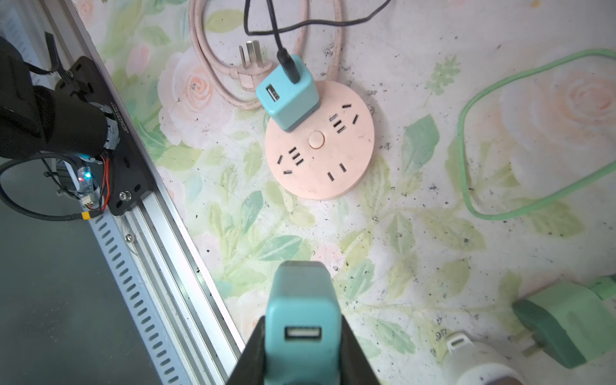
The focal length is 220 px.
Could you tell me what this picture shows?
A gripper hangs over a floral-patterned surface with a round pink power strip, a small light-blue adapter, some cables and a green object, next to a metal rail with mechanical parts.
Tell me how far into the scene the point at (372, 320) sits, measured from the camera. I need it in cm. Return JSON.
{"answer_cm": 21.3}
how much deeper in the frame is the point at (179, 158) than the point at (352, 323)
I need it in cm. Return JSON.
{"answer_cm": 4.5}
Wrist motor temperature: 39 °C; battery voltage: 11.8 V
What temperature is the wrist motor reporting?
39 °C
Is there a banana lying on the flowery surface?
No, there isn't.
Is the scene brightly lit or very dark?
Fairly brightly lit
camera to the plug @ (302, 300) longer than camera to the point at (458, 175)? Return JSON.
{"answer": false}
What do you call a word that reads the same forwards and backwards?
A palindrome
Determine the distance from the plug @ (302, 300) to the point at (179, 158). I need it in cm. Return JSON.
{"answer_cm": 25.5}
